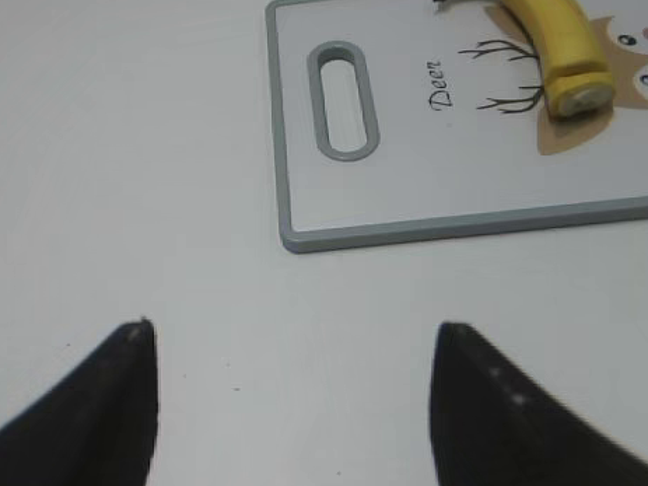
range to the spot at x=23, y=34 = 53.5 centimetres.
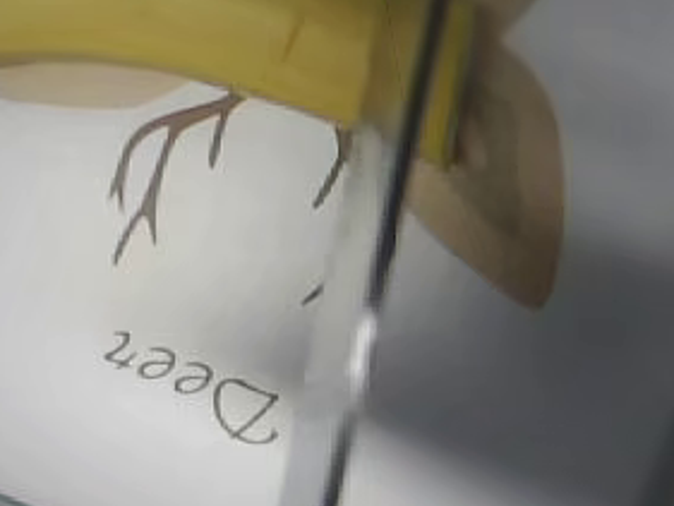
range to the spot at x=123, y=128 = 27.9 centimetres.
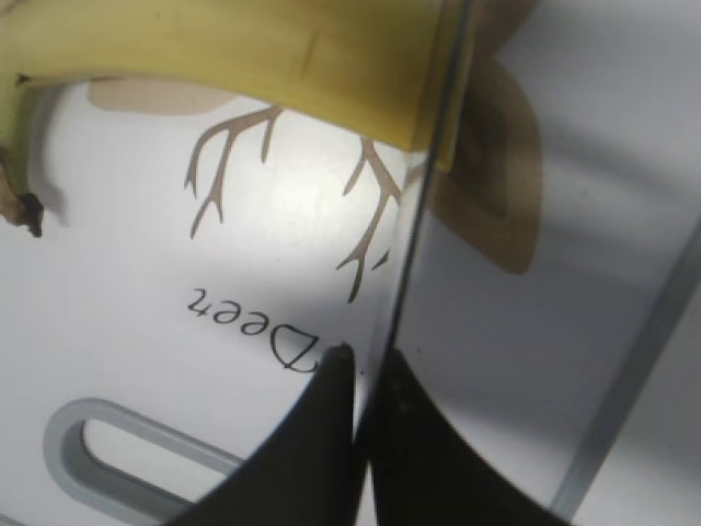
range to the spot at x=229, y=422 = 18.3 centimetres.
